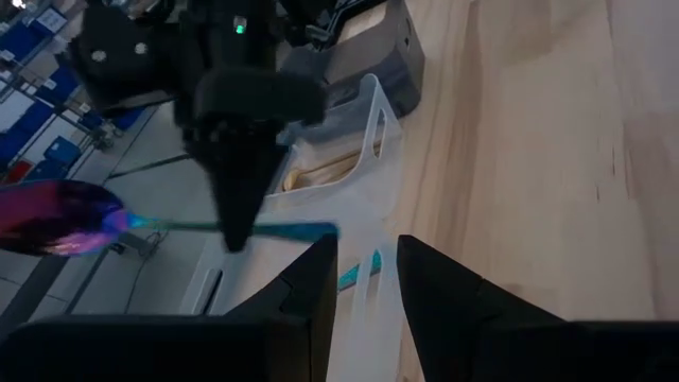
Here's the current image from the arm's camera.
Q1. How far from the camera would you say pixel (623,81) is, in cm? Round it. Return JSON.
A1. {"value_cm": 28}

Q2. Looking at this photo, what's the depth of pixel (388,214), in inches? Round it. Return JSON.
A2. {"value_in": 14}

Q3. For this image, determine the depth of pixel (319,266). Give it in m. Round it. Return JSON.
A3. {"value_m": 0.08}

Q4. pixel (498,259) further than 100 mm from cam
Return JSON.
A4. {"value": true}

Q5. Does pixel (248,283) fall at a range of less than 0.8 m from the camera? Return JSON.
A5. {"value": true}

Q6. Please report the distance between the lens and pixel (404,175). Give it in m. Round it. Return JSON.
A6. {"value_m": 0.36}

